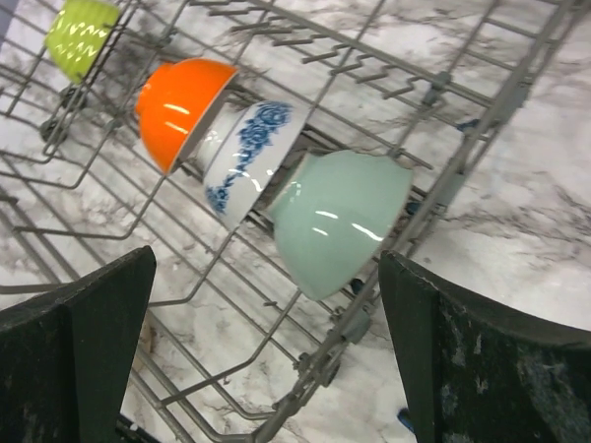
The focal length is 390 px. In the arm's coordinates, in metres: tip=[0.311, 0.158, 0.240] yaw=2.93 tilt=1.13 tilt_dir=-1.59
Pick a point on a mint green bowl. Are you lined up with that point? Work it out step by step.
Mint green bowl: at (338, 204)
Spot straight below the gripper: (331, 273)
Gap right in the picture ≈ 0.007 m
Gap up in the picture ≈ 0.041 m
Picture right, in the arm's axes = (cos(yaw), sin(yaw)) = (cos(2.93), sin(2.93)) = (-0.978, 0.210)
Picture up, in the arm's axes = (-sin(yaw), cos(yaw)) = (-0.210, -0.978)
Move = gap right · picture right + gap up · picture up = 0.007 · (-0.978, 0.210) + 0.041 · (-0.210, -0.978) = (-0.015, -0.039) m
Goal = tip + move = (0.311, 0.158) + (-0.015, -0.039) = (0.296, 0.119) m
Distance to move = √((-0.015)² + (-0.039)²) = 0.042 m
Lined up (within 0.02 m)? 0.042 ≥ 0.02, so no
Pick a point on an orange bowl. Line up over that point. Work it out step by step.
Orange bowl: at (180, 100)
Spot straight below the gripper: (331, 273)
Gap right in the picture ≈ -0.116 m
Gap up in the picture ≈ 0.139 m
Picture right, in the arm's axes = (cos(yaw), sin(yaw)) = (cos(2.93), sin(2.93)) = (-0.978, 0.210)
Picture up, in the arm's axes = (-sin(yaw), cos(yaw)) = (-0.210, -0.978)
Move = gap right · picture right + gap up · picture up = -0.116 · (-0.978, 0.210) + 0.139 · (-0.210, -0.978) = (0.084, -0.160) m
Goal = tip + move = (0.311, 0.158) + (0.084, -0.160) = (0.395, -0.002) m
Distance to move = √(0.084² + (-0.160)²) = 0.181 m
Lined up already (within 0.02 m)? 0.181 ≥ 0.02, so no
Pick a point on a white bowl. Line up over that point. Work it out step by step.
White bowl: at (252, 152)
Spot straight below the gripper: (331, 273)
Gap right in the picture ≈ -0.051 m
Gap up in the picture ≈ 0.084 m
Picture right, in the arm's axes = (cos(yaw), sin(yaw)) = (cos(2.93), sin(2.93)) = (-0.978, 0.210)
Picture up, in the arm's axes = (-sin(yaw), cos(yaw)) = (-0.210, -0.978)
Move = gap right · picture right + gap up · picture up = -0.051 · (-0.978, 0.210) + 0.084 · (-0.210, -0.978) = (0.032, -0.093) m
Goal = tip + move = (0.311, 0.158) + (0.032, -0.093) = (0.343, 0.065) m
Distance to move = √(0.032² + (-0.093)²) = 0.098 m
Lined up already (within 0.02 m)? 0.098 ≥ 0.02, so no
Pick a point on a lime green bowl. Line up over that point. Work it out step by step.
Lime green bowl: at (77, 34)
Spot straight below the gripper: (331, 273)
Gap right in the picture ≈ -0.272 m
Gap up in the picture ≈ 0.262 m
Picture right, in the arm's axes = (cos(yaw), sin(yaw)) = (cos(2.93), sin(2.93)) = (-0.978, 0.210)
Picture up, in the arm's axes = (-sin(yaw), cos(yaw)) = (-0.210, -0.978)
Move = gap right · picture right + gap up · picture up = -0.272 · (-0.978, 0.210) + 0.262 · (-0.210, -0.978) = (0.211, -0.313) m
Goal = tip + move = (0.311, 0.158) + (0.211, -0.313) = (0.522, -0.155) m
Distance to move = √(0.211² + (-0.313)²) = 0.377 m
Lined up already (within 0.02 m)? 0.377 ≥ 0.02, so no
